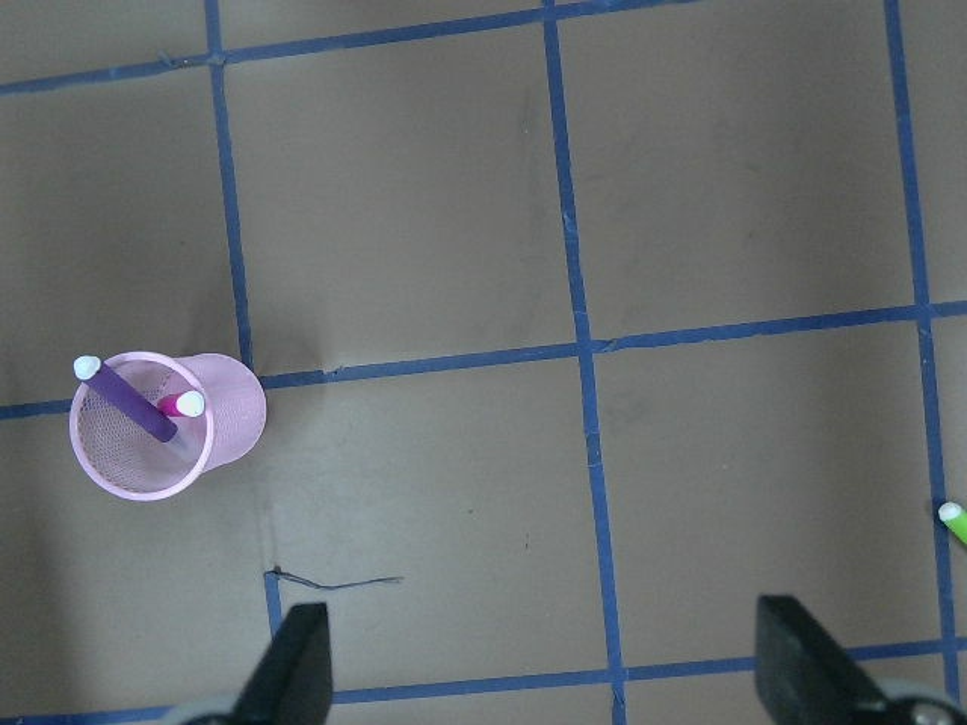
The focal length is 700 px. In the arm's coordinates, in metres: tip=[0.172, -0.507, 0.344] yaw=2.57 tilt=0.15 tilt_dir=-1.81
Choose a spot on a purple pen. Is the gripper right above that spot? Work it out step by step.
Purple pen: at (121, 397)
Spot straight below the gripper: (529, 457)
Gap right in the picture: about -0.242 m
Gap up in the picture: about 0.049 m
Picture right, in the arm's axes = (cos(yaw), sin(yaw)) = (cos(2.57), sin(2.57)) = (-0.841, 0.541)
Picture up, in the arm's axes = (-sin(yaw), cos(yaw)) = (-0.541, -0.841)
Move = gap right * picture right + gap up * picture up = -0.242 * (-0.841, 0.541) + 0.049 * (-0.541, -0.841) = (0.177, -0.172) m
New position = tip + move = (0.172, -0.507) + (0.177, -0.172) = (0.349, -0.679) m
Distance to move = sqrt(0.177^2 + (-0.172)^2) = 0.247 m
Lined up (within 0.02 m)? 0.247 >= 0.02, so no
